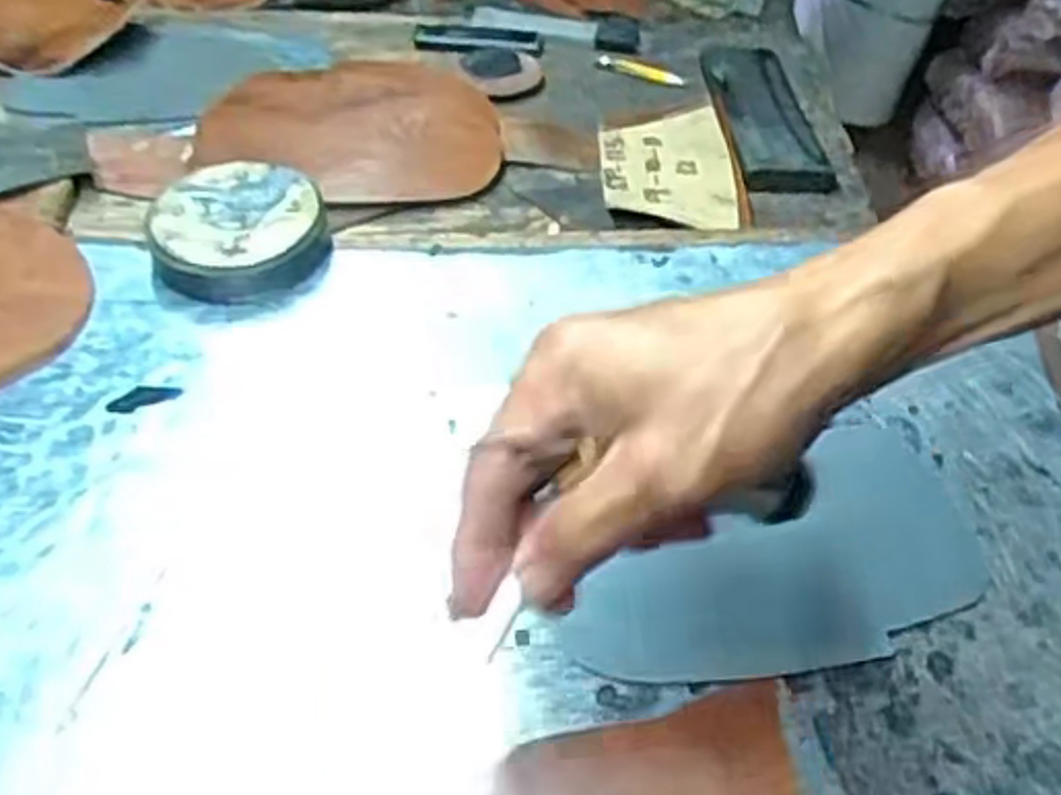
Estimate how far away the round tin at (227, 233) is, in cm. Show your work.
Edges: (145, 235), (331, 236)
Physical span ≈ 8.7 cm
Span in the image = √((331 - 145)² + (236 - 235)²) = 186 px
Focal length ≈ 1160 px
Depth = focal length × physical span / span in the image = 1160 × 8.7 / 186 = 54.3 cm
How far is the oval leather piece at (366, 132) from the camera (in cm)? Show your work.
Edges: (195, 134), (503, 134)
Physical span ≈ 17.2 cm
Span in the image = 503 - 195 = 308 px
Depth = focal length × physical span / span in the image = 1160 × 17.2 / 308 = 64.8 cm
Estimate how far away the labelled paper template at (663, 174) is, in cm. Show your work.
Edges: (599, 179), (740, 180)
Physical span ≈ 8.0 cm
Span in the image = √((740 - 599)² + (180 - 179)²) = 141 px
Depth = focal length × physical span / span in the image = 1160 × 8.0 / 141 = 65.8 cm
